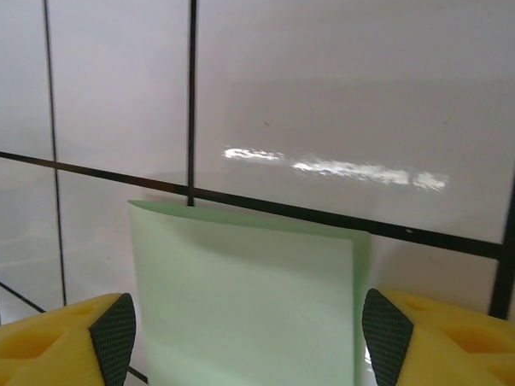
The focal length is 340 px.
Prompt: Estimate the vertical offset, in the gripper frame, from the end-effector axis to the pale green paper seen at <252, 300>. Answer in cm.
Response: 2 centimetres down

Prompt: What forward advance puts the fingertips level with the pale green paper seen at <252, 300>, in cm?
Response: 2 centimetres

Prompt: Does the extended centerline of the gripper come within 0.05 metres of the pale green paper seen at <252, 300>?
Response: yes

